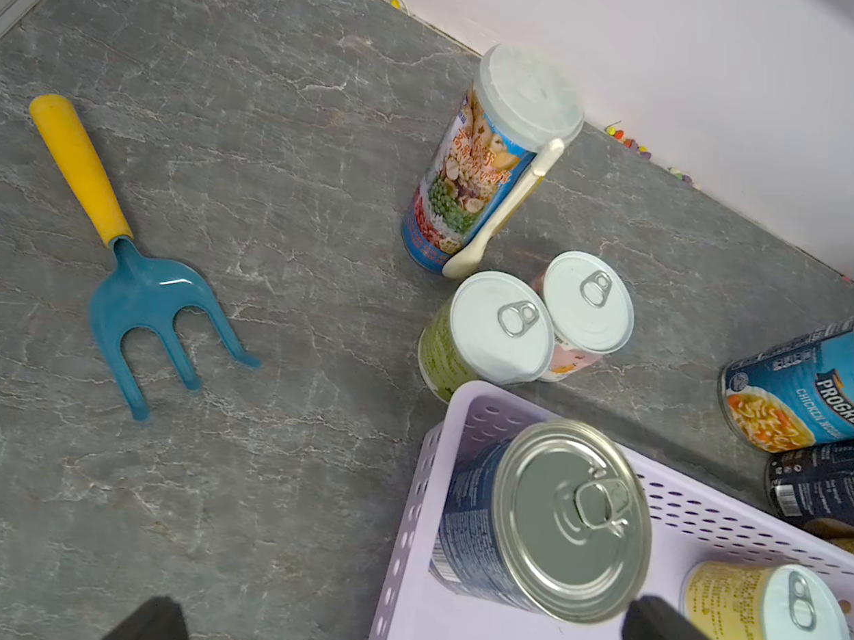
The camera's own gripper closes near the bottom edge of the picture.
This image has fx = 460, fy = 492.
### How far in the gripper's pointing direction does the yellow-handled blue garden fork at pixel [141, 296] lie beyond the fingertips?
21.1 centimeters

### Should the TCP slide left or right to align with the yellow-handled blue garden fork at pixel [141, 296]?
Left

